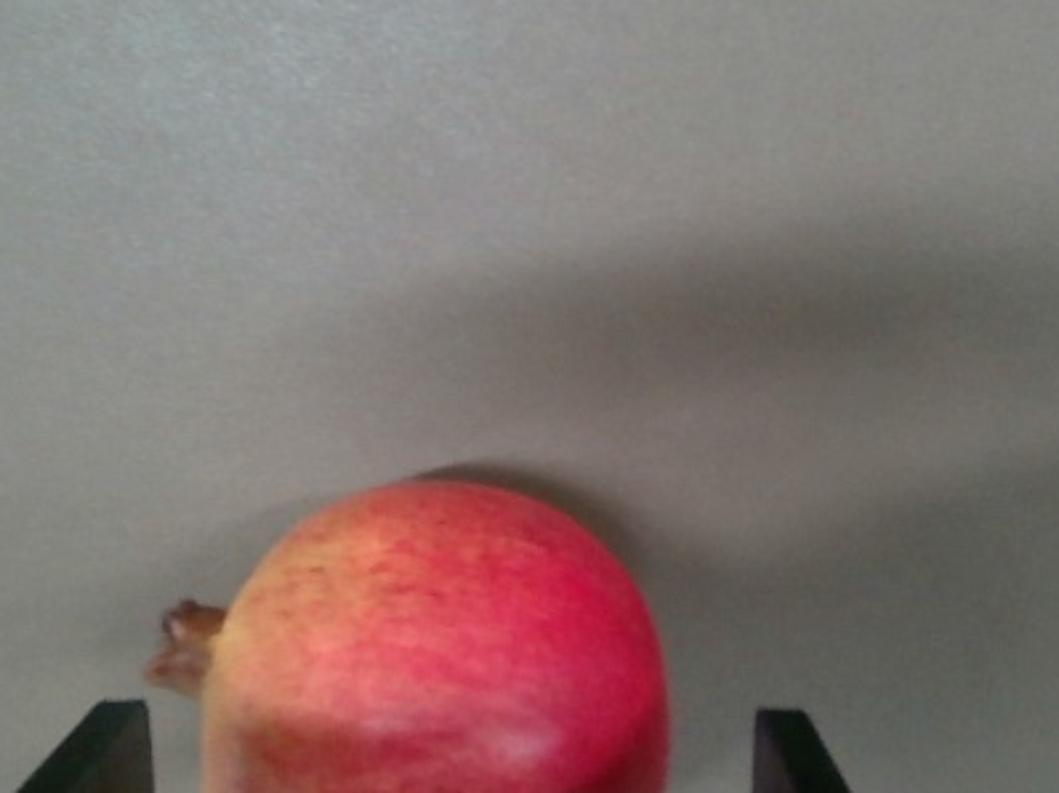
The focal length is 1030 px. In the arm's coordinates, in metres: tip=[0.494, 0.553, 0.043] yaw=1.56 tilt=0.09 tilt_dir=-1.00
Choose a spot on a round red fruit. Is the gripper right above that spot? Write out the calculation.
Round red fruit: pixel (443, 727)
Where the gripper would land: (460, 732)
Error right in the image ≈ 0.000 m
Error up in the image ≈ 0.011 m
Image right, in the arm's axes = (cos(yaw), sin(yaw)) = (cos(1.56), sin(1.56)) = (0.011, 1.000)
Image up, in the arm's axes = (-sin(yaw), cos(yaw)) = (-1.000, 0.011)
Move = error right × image right + error up × image up = 0.000 × (0.011, 1.000) + 0.011 × (-1.000, 0.011) = (-0.011, 0.000) m
New position = tip + move = (0.494, 0.553) + (-0.011, 0.000) = (0.483, 0.553) m
Distance to move = √((-0.011)² + 0.000²) = 0.011 m
Lined up (within 0.02 m)? 0.011 < 0.02, so yes
